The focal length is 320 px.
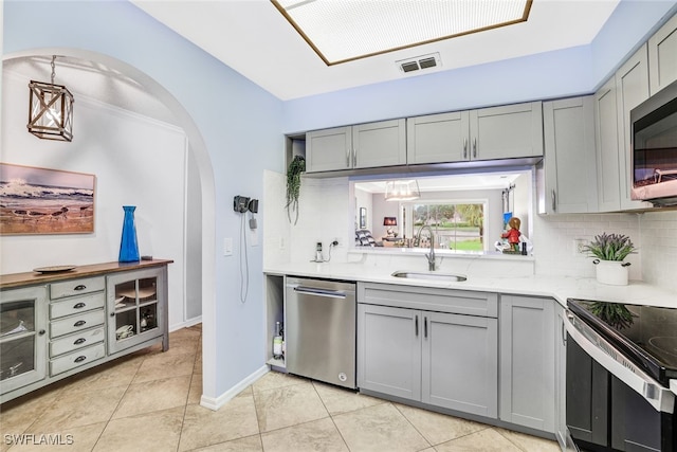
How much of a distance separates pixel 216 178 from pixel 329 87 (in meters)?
1.28

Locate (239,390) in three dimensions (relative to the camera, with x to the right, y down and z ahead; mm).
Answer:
(-776, 1287, 2502)

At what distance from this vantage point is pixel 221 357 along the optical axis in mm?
2357

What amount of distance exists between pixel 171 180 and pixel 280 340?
96.1 inches

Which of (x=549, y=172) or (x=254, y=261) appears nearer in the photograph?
(x=549, y=172)

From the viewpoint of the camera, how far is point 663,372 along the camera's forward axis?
0.94 meters

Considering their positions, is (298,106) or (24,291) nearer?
(24,291)

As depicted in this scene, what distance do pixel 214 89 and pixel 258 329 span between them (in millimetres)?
1946

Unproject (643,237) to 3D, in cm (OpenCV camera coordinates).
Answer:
(212, 8, 221)

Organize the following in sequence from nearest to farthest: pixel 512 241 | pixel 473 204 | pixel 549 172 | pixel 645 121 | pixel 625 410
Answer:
pixel 625 410 → pixel 645 121 → pixel 549 172 → pixel 512 241 → pixel 473 204

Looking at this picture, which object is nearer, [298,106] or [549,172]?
[549,172]

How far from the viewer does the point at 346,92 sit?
9.25ft

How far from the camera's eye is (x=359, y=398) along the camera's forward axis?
2.42 metres

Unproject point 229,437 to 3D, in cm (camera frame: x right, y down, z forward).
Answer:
(-68, 132, 198)

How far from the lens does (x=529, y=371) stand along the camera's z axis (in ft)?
6.48

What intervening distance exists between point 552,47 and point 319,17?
5.22 feet

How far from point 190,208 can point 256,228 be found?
1.90 m

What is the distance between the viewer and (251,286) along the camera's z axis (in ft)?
8.75

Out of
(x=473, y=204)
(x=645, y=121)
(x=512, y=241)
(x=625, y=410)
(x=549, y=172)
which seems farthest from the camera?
(x=473, y=204)

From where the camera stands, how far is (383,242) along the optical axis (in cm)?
351

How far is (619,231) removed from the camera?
2307 millimetres

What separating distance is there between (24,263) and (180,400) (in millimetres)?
1753

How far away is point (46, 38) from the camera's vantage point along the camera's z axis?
140cm
